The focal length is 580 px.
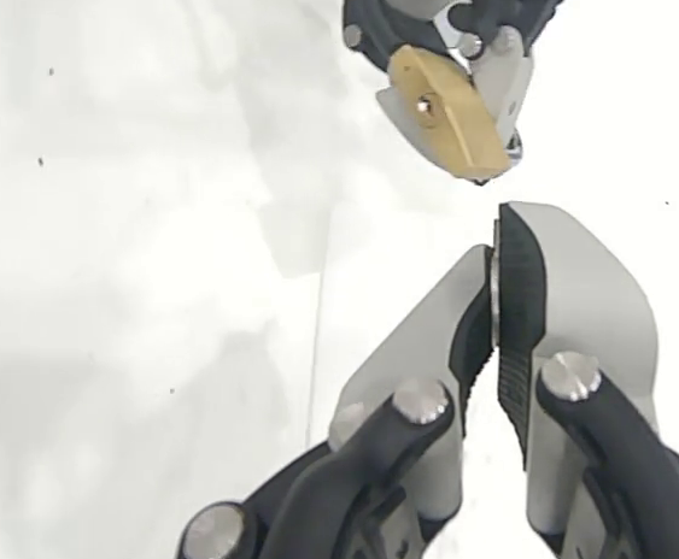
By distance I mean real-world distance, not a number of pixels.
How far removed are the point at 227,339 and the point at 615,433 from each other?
288mm

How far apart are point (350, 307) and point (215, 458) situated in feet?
0.36

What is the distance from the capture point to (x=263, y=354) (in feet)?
1.13

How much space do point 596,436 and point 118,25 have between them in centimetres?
35.7

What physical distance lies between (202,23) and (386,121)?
0.12m

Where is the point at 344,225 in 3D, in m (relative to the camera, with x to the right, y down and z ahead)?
(0.005, -0.033, 0.360)

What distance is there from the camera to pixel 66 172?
33.2 centimetres

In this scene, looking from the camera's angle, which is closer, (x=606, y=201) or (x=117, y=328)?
(x=117, y=328)

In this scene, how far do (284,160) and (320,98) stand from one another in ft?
0.16

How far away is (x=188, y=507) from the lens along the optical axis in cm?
33.0

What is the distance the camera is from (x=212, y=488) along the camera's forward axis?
13.10 inches

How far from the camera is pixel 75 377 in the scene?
1.065 feet

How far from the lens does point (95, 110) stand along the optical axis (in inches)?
13.32

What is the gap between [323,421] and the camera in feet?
1.13

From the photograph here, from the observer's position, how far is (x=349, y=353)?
352mm

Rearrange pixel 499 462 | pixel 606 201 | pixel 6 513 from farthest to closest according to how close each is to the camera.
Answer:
pixel 606 201, pixel 499 462, pixel 6 513

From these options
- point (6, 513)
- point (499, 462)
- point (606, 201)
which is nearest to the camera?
point (6, 513)

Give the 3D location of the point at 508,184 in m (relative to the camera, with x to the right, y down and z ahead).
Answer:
(0.121, -0.067, 0.393)

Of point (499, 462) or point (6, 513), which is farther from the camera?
point (499, 462)

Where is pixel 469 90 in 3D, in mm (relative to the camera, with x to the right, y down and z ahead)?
(44, -64, 187)

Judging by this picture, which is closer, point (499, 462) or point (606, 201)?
point (499, 462)

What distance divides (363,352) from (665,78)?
14.02 inches

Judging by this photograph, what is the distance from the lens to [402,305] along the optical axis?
1.186 ft
